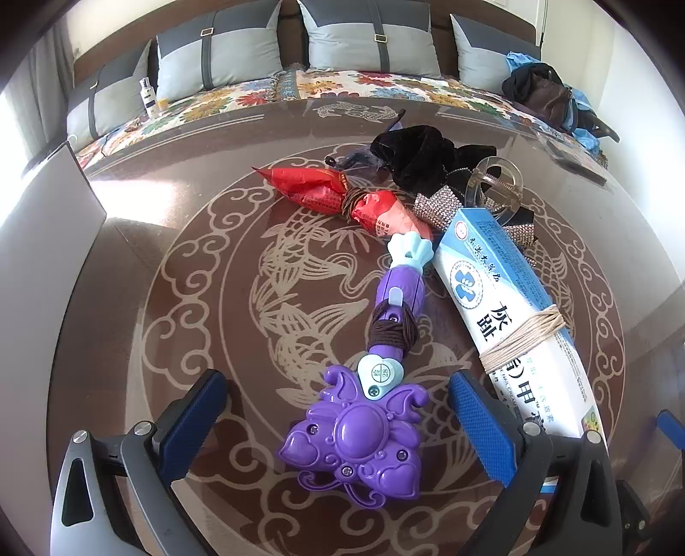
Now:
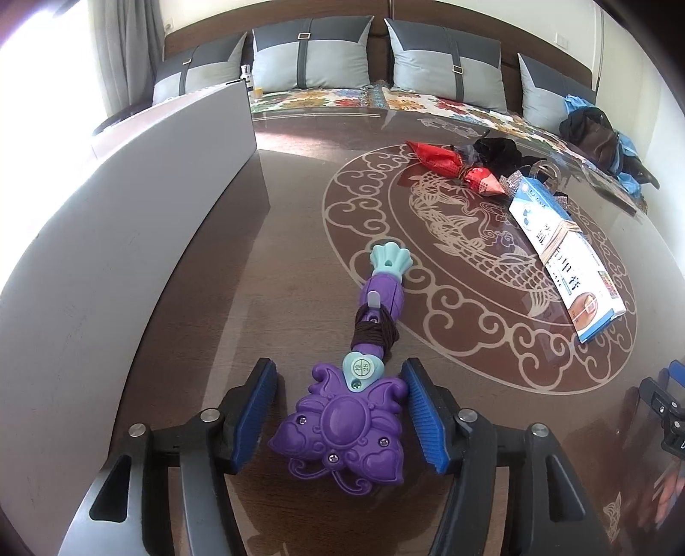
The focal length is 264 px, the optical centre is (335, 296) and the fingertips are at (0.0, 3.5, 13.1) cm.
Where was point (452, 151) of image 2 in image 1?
[330, 170]
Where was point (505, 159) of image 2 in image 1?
[424, 163]
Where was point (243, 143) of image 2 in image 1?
[87, 216]
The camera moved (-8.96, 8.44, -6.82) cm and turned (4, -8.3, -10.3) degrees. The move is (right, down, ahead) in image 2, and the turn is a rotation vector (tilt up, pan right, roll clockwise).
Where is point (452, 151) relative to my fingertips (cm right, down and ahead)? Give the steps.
Match in image 1: (330, 170)
Lens distortion: too large to triangulate
Estimated depth ≈ 22.3 cm
Right of the camera ≈ 12.1 cm
Down from the camera ≈ -15.0 cm
From the fingertips = (right, down, depth) - fingertips = (12.1, -15.0, 22.3) - (0.0, 3.5, 13.1) = (12.1, -18.5, 9.2) cm
Between the fingers? no
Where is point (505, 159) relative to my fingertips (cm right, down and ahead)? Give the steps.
Match in image 1: (424, 163)
Lens distortion: too large to triangulate
Estimated depth ≈ 21.0 cm
Right of the camera ≈ 18.1 cm
Down from the camera ≈ -14.6 cm
From the fingertips = (right, down, depth) - fingertips = (18.1, -14.6, 21.0) - (0.0, 3.5, 13.1) = (18.1, -18.1, 7.9) cm
Between the fingers? no
